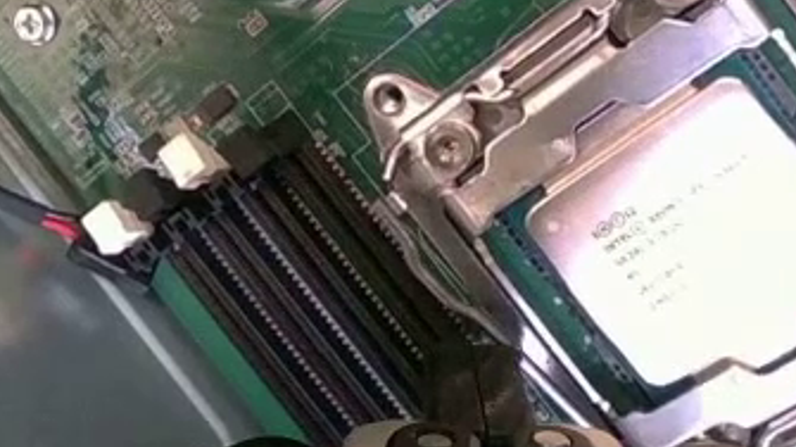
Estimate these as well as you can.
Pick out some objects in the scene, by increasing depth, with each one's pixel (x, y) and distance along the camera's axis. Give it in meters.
1. silver screw: [452, 146], 0.159 m
2. black memory slot: [343, 303], 0.173 m
3. black memory slot: [286, 291], 0.174 m
4. silver screw: [34, 24], 0.178 m

